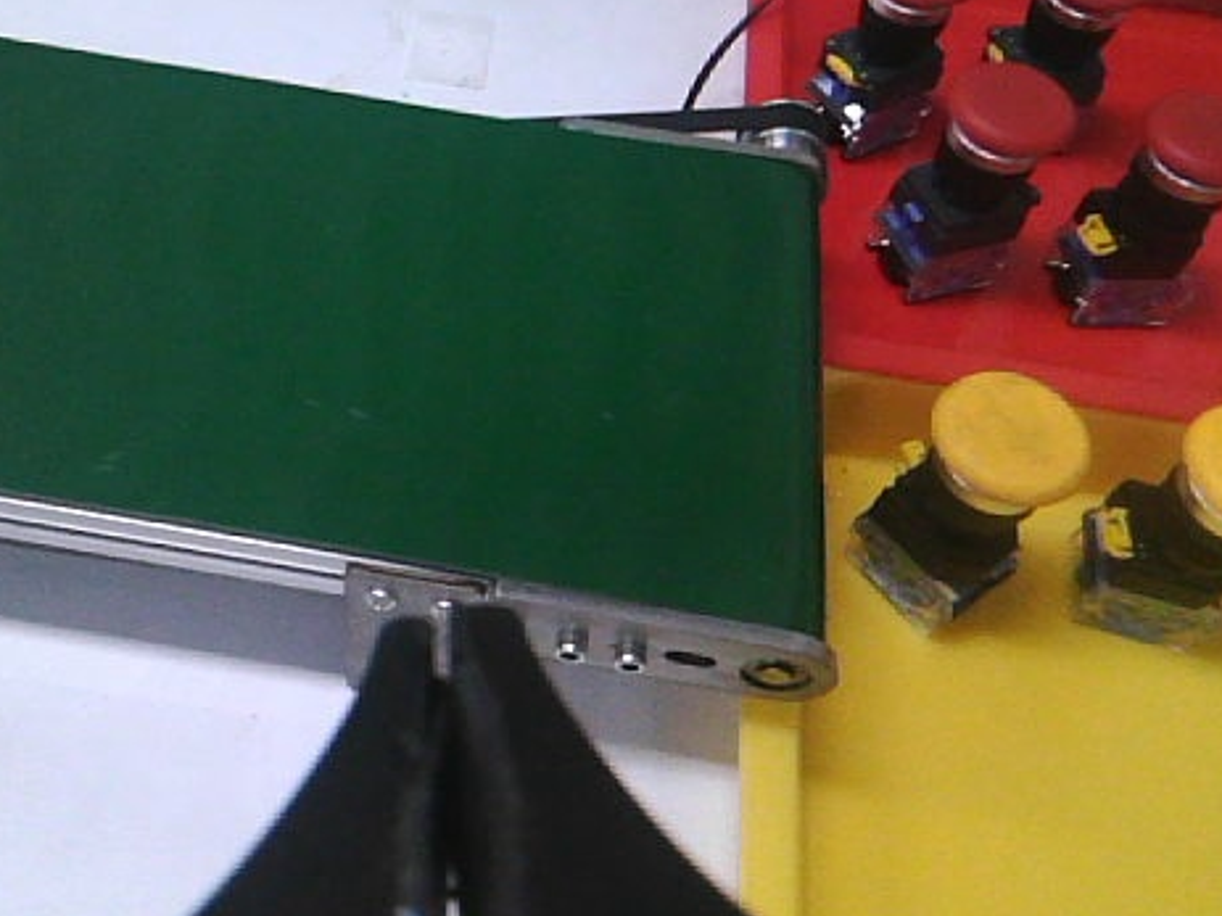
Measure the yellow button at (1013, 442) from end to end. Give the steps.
Physical size: about 3.6 cm
Opposite edges: (935, 442), (1088, 442)
Apparent size = 1088 - 935 = 153 px
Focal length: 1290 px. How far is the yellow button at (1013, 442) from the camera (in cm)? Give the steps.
Depth = focal length * physical size / apparent size = 1290 * 3.6 / 153 = 30.4 cm
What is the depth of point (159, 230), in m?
0.352
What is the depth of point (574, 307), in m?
0.344
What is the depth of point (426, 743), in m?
0.089
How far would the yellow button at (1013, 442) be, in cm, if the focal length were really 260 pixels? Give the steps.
Depth = focal length * physical size / apparent size = 260 * 3.6 / 153 = 6.1 cm
